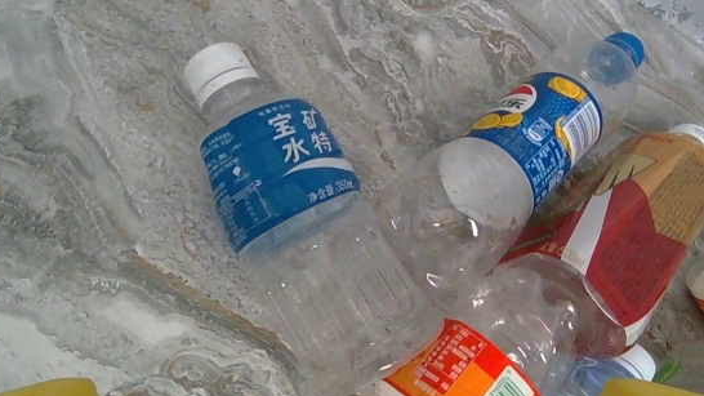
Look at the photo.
Query: Quick one: is the blue-labelled bottle near (350, 312) under 100 millimetres wide? Reply YES or NO.
Result: YES
Query: Range to the orange label near (460, 378)? Answer in mm.
Result: 206
Query: I'm curious how long the blue-labelled bottle near (350, 312) is. Answer in mm.
Result: 157
Query: Could you estimate how far the blue-labelled bottle near (350, 312) is from the camera? Answer in mm.
Result: 197
